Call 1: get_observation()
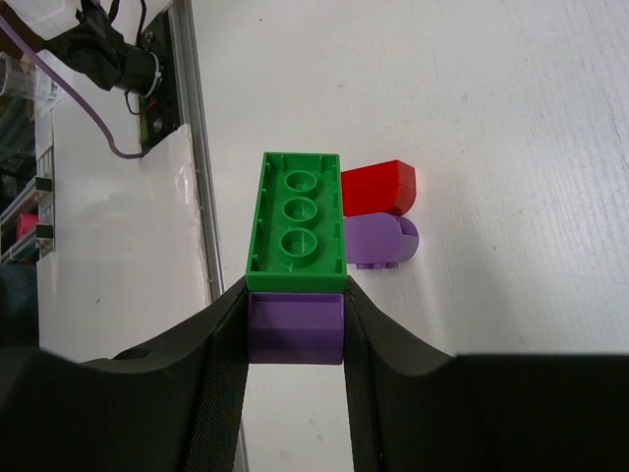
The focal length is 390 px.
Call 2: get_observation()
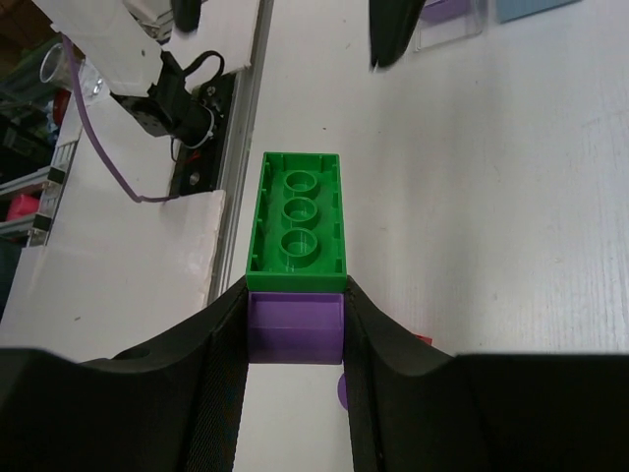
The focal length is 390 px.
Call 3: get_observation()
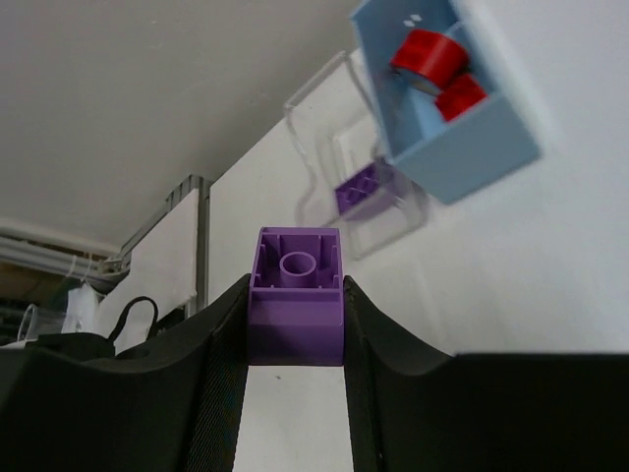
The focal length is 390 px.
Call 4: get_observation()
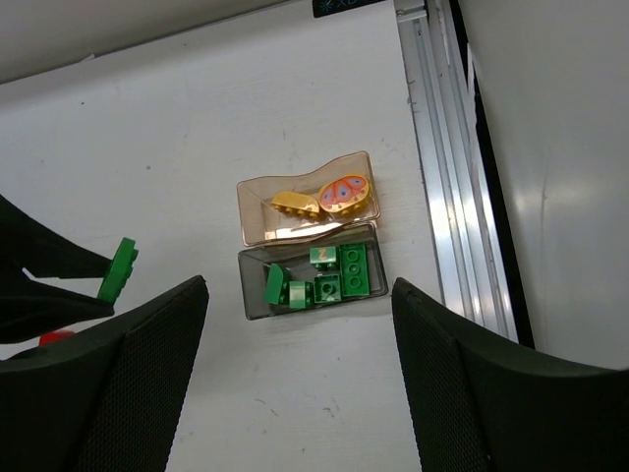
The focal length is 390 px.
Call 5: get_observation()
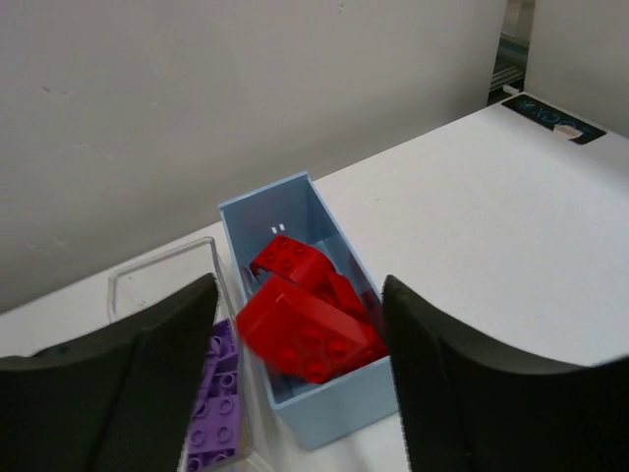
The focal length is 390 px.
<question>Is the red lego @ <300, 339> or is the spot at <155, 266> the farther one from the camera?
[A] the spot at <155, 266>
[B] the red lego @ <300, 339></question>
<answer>A</answer>
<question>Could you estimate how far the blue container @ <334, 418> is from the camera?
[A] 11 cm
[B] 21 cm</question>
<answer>B</answer>
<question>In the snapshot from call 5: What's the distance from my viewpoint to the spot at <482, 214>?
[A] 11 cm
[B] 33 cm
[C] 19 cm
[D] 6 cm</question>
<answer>B</answer>
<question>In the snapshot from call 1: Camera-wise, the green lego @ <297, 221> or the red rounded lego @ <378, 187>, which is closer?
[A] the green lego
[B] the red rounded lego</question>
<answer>A</answer>
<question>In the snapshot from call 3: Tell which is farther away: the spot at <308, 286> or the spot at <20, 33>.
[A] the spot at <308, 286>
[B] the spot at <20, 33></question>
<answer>B</answer>
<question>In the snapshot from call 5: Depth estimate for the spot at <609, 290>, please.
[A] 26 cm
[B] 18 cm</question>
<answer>A</answer>
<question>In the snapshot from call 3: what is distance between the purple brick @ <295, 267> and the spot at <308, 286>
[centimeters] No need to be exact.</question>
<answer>1 cm.</answer>
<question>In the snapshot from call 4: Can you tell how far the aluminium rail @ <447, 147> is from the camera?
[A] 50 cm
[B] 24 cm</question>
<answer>A</answer>
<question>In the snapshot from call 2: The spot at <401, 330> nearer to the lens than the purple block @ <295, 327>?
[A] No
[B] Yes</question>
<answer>B</answer>
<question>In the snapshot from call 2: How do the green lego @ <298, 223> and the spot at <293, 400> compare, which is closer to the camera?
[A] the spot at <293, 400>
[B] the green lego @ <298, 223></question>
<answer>B</answer>
